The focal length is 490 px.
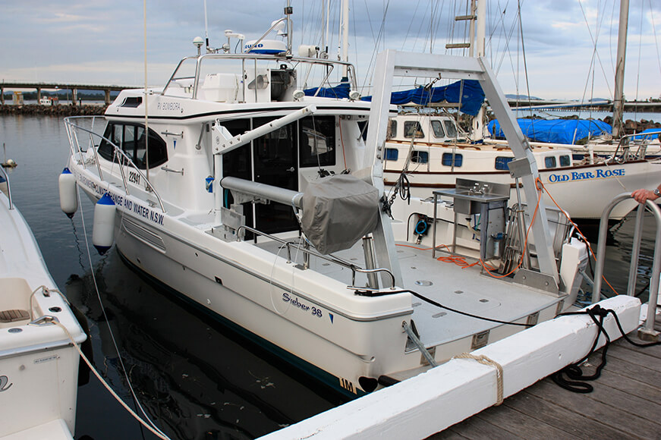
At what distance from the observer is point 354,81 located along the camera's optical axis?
6.84 meters

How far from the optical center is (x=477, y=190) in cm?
555

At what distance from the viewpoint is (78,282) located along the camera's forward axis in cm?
782

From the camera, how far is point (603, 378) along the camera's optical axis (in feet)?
9.38

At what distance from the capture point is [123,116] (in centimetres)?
734

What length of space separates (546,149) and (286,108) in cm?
1039

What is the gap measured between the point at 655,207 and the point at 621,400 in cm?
130

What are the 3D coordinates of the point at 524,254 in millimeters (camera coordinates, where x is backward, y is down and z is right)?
(-5086, 361, 2025)

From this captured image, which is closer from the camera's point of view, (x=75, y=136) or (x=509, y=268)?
(x=509, y=268)

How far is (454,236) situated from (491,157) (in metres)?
6.67

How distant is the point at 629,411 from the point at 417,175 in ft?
34.7

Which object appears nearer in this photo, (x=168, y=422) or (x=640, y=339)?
(x=640, y=339)

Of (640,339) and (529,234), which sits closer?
(640,339)

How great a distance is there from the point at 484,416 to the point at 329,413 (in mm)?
850

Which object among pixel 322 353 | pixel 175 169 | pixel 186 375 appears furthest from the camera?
pixel 175 169

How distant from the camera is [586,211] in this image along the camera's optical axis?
11.5 metres

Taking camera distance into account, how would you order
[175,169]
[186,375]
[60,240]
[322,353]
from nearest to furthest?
[322,353], [186,375], [175,169], [60,240]

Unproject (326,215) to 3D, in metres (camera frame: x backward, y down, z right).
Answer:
(-3.53, -0.04, -0.03)

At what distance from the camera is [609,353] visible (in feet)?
10.4

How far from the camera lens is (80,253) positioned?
921 cm

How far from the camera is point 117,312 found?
664 centimetres

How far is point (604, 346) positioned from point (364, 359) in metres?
1.65

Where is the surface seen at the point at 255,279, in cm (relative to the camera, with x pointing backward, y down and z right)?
(-465, 57, -72)
